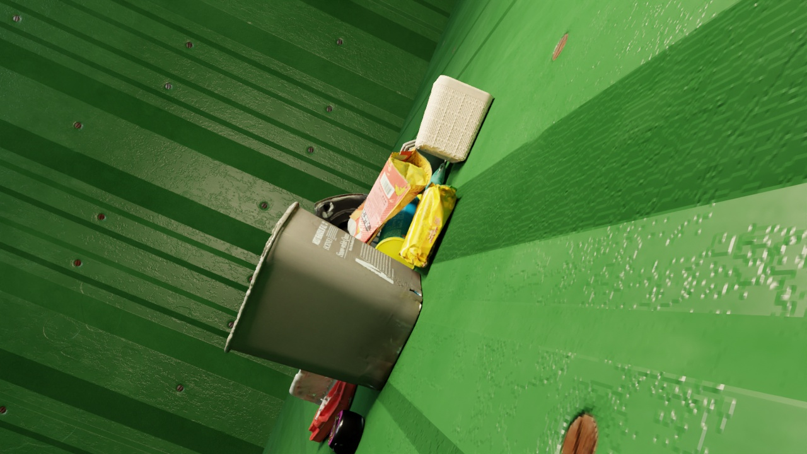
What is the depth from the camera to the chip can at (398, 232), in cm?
102.0
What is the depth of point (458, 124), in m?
0.877
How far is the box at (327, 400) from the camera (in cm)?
105.3
